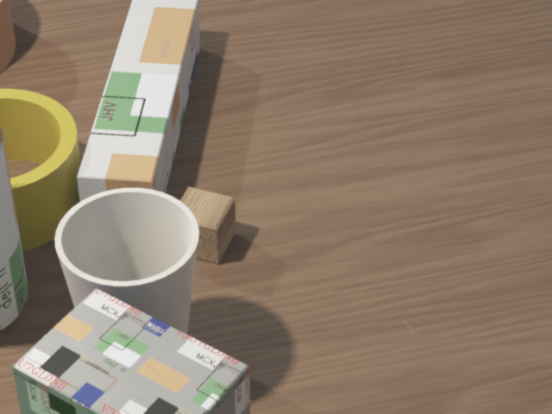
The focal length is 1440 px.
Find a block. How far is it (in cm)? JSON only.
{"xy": [211, 222], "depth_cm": 80.3}
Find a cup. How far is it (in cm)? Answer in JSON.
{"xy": [132, 252], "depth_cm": 75.6}
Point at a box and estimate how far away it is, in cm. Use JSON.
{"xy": [143, 99], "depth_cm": 86.8}
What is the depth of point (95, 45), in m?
0.978
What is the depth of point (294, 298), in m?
0.799
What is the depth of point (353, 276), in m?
0.812
